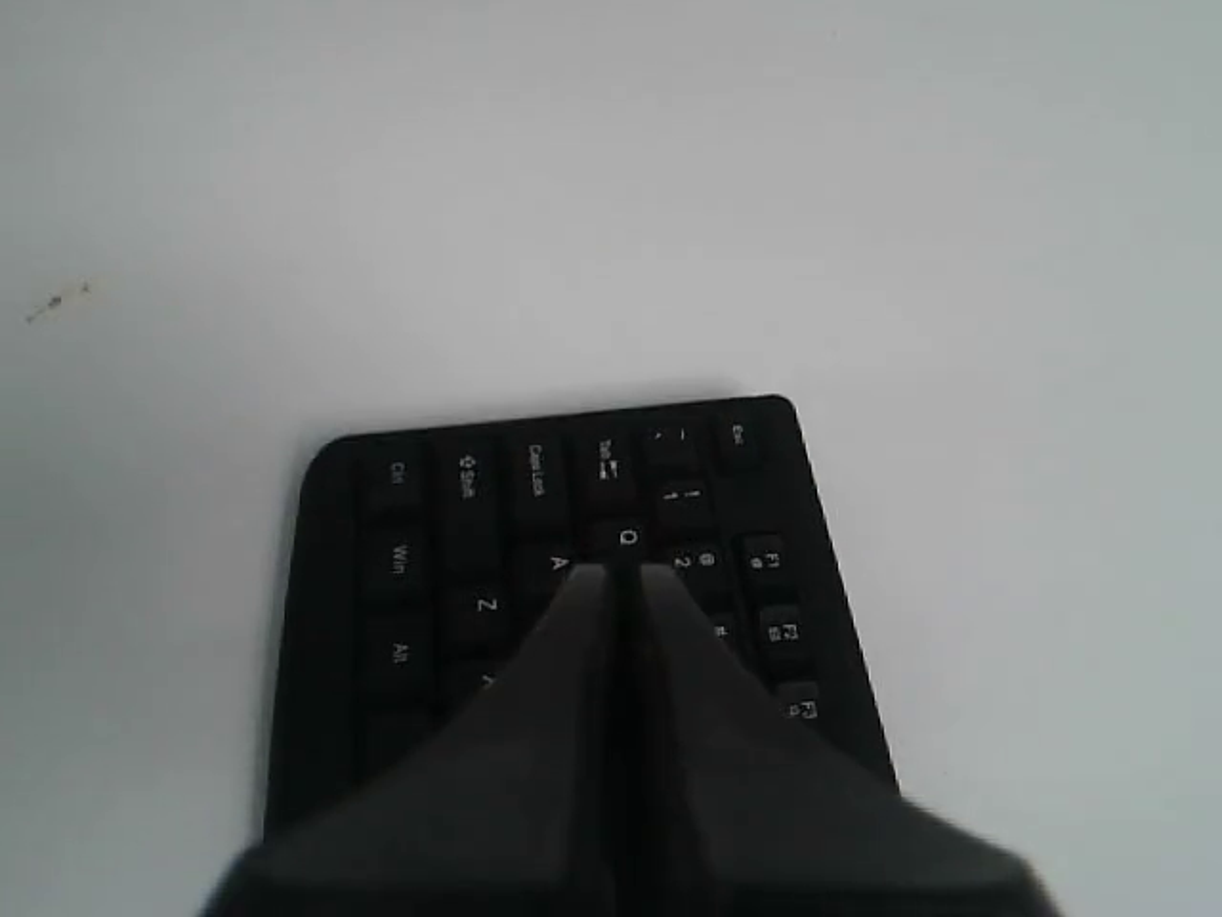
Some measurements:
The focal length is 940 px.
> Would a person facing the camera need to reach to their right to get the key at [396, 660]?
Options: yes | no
yes
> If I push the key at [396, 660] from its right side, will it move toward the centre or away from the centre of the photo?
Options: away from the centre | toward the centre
away from the centre
